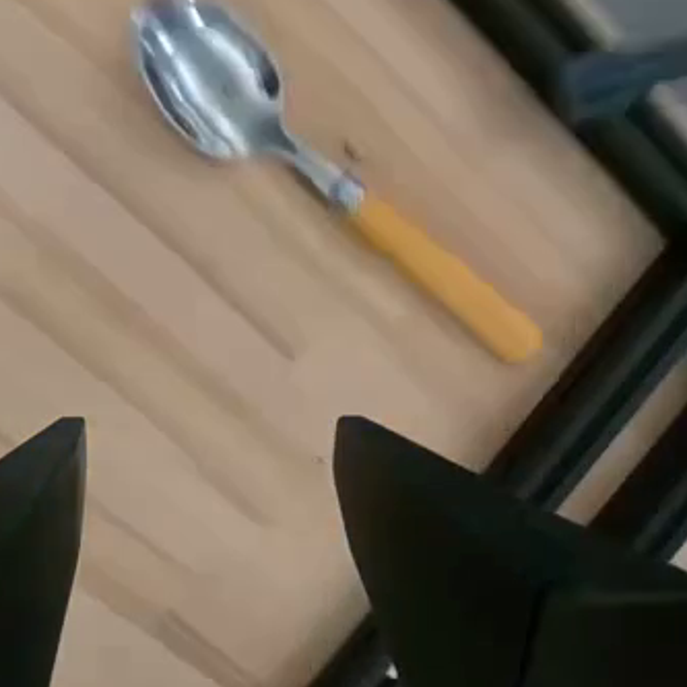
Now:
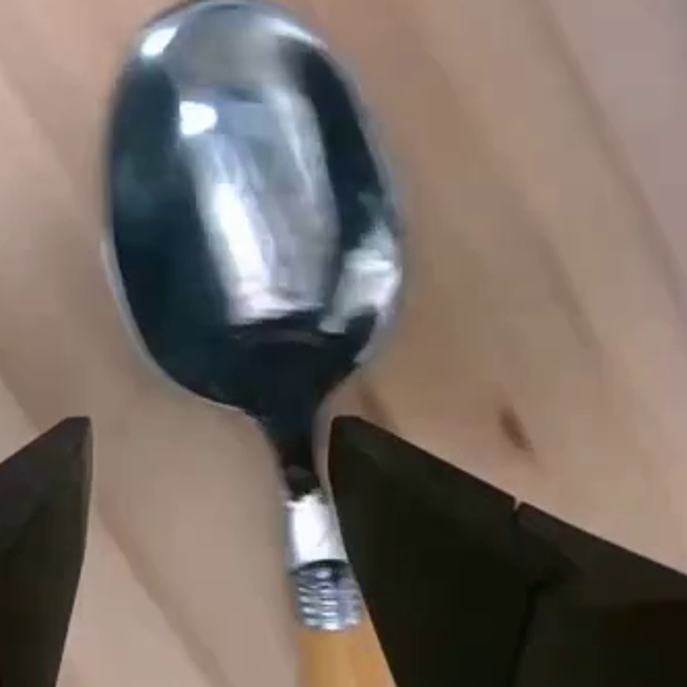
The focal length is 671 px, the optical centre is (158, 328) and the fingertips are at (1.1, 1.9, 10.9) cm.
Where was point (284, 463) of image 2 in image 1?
[285, 159]
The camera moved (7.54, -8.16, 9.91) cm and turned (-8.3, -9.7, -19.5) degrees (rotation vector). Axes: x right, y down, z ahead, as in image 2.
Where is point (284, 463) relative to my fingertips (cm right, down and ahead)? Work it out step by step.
Same point in image 1: (285, 159)
Lens distortion: small
With the camera's turn undone = (285, 159) rotated by (8.3, 9.7, 19.5) degrees = (488, 119)
Disparity in y = 119 - 463 = -344 px
Pixels from centre = 119 - 328 = -209 px
Depth = (focal length * move down - pixels from centre * move ahead) / disparity = (671 * (-8.16) - (-209) * 9.91) / (-344) = (-5475.36 - (-2071.19)) / (-344) = -3404.17 / (-344) = 9.9 cm
Right of the camera = (x - centre x) * depth / focal length = (284 - 158) * 9.9 / 671 = 1.9 cm
Down from the camera = (y - centre y) * depth / focal length = (463 - 328) * 9.9 / 671 = 2.0 cm
Offset = (right, down, depth) - fingertips = (1.9, 2.0, 9.9) - (1.1, 1.9, 10.9) = (0.8, 0.1, -1.0) cm
Between the fingers? yes
